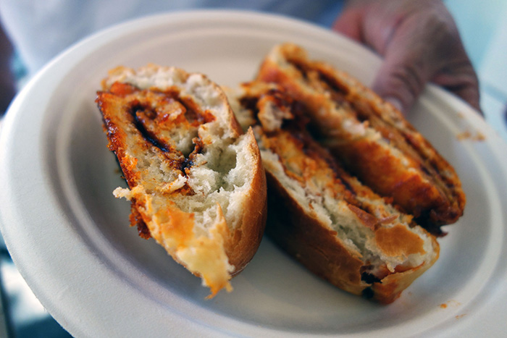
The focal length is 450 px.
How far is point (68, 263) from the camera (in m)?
0.17
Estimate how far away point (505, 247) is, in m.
0.23
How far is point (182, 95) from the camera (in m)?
0.22
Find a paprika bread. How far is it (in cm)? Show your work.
Position in the image: (185, 169)
Endpoints: (137, 72), (237, 271)
Apparent size = sqrt((237 - 137)^2 + (271 - 72)^2) = 223 px
Actual size: about 9.5 cm
Distance = focal length * actual size / apparent size = 450 * 9.5 / 223 = 19.2 cm
